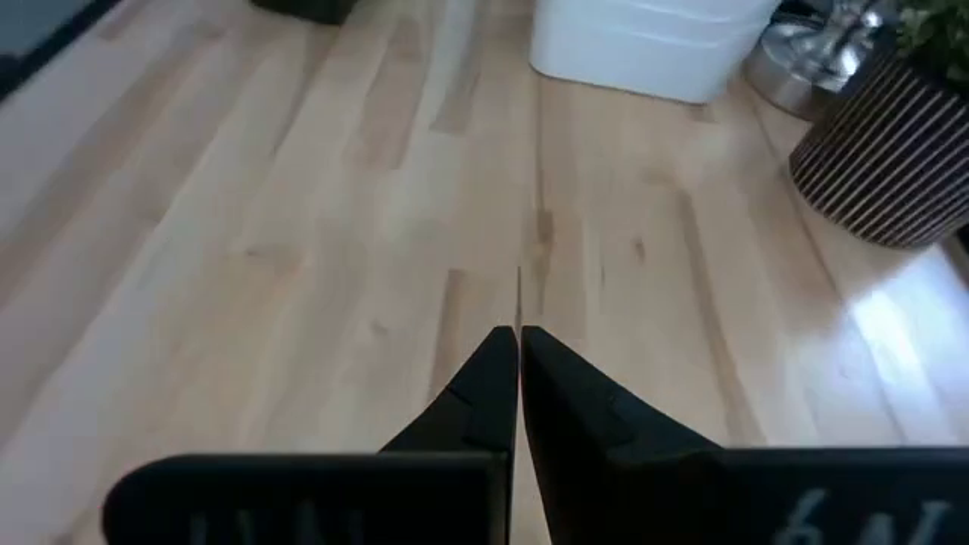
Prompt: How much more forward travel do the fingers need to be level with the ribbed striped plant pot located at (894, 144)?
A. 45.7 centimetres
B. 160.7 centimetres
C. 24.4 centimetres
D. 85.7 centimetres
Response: C

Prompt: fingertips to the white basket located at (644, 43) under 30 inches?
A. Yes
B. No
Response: A

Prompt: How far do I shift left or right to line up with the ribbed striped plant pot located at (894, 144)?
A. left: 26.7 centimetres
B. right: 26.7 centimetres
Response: B

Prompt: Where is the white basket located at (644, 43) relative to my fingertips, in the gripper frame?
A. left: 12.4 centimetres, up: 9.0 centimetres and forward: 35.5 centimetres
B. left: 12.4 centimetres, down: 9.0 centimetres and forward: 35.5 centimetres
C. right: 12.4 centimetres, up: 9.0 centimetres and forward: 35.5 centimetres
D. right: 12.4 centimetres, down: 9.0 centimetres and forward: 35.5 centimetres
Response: C

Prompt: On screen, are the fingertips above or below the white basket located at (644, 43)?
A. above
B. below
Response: B

